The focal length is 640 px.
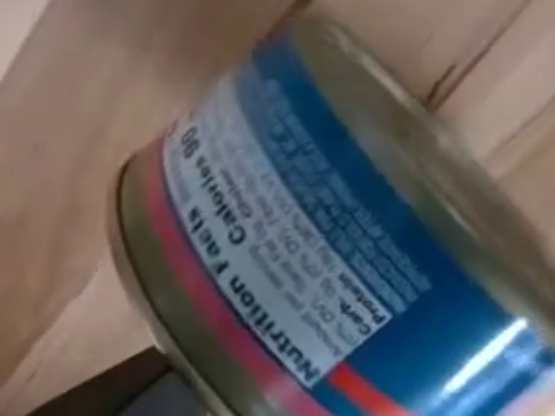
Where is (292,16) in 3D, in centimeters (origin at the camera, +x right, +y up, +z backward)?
(0.4, 4.3, -14.6)

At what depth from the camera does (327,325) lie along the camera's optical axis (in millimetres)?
88

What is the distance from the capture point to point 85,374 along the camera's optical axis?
204 millimetres

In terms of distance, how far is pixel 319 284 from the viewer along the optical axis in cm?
8.8

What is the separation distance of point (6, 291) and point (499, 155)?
5.63 inches

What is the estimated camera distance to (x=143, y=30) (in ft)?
0.498

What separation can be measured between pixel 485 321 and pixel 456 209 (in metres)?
0.017

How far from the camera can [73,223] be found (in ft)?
0.586

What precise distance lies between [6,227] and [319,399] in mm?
123

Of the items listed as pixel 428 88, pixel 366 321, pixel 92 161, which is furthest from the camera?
pixel 92 161

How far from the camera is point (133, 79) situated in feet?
0.517

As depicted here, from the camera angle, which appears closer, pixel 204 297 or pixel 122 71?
pixel 204 297

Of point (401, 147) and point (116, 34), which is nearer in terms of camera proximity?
point (401, 147)

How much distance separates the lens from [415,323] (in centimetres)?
8.7

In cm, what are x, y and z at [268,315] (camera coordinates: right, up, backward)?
(-0.1, -1.5, -9.0)

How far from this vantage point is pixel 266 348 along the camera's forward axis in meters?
0.090

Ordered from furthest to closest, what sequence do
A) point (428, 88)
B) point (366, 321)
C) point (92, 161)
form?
point (92, 161)
point (428, 88)
point (366, 321)

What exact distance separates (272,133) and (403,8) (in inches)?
2.54

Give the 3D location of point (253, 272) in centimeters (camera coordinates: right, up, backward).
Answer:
(-0.3, -0.9, -9.1)

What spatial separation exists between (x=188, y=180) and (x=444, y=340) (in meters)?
0.045

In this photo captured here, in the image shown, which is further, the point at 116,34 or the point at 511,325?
the point at 116,34

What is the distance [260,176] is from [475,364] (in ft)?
0.137

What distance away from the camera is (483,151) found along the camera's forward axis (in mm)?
155
